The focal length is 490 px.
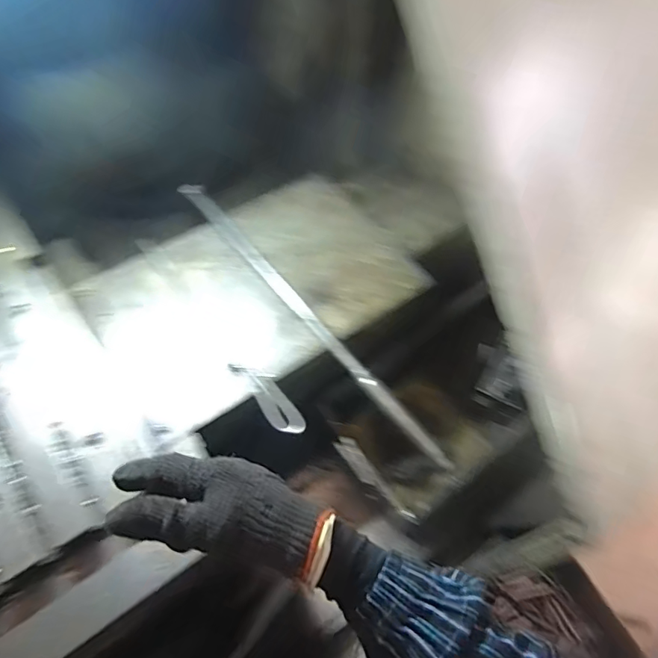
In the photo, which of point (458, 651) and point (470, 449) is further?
point (470, 449)

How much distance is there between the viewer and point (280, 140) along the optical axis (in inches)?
39.06

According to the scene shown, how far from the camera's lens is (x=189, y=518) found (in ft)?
1.087

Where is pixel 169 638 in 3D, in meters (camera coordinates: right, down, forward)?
(-0.213, 0.415, 0.643)

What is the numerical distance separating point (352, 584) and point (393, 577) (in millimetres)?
27

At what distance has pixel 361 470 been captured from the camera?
67.8cm

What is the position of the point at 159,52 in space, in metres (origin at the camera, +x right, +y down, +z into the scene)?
(-0.257, -0.418, 0.793)

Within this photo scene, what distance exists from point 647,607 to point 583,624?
619 millimetres

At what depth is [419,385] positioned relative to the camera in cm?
81.0

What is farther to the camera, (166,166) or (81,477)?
(166,166)

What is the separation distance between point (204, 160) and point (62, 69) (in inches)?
10.16

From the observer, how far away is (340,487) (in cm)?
79.0

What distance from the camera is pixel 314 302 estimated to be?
0.699 m

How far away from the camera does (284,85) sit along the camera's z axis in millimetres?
943

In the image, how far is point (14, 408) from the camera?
20.86 inches

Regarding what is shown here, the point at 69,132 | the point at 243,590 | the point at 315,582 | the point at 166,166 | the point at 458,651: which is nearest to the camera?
the point at 458,651

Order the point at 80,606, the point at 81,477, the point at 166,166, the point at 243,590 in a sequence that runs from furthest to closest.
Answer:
1. the point at 166,166
2. the point at 243,590
3. the point at 81,477
4. the point at 80,606

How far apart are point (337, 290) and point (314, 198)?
195mm

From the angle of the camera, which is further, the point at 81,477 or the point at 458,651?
the point at 81,477

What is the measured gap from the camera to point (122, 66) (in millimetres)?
760

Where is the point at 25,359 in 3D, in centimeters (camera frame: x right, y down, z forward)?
(-34.0, 3.7, 56.7)

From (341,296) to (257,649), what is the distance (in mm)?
482

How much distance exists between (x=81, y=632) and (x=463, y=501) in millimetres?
499
